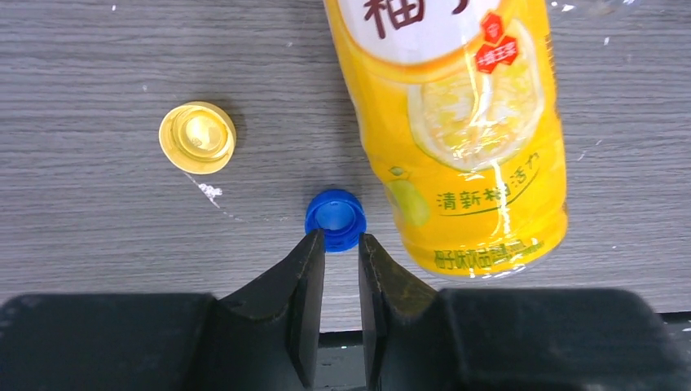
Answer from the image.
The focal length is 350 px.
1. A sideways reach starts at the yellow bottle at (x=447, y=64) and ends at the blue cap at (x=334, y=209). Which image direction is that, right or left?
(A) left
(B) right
A
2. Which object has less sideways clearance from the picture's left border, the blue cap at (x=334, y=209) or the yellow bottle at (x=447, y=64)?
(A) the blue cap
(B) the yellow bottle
A
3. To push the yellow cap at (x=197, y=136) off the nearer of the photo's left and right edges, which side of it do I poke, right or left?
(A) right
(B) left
A
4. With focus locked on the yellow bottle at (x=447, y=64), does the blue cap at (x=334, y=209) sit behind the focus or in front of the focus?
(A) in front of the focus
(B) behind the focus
B
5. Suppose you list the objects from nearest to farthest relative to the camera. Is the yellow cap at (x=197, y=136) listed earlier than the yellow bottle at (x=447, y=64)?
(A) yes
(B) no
B
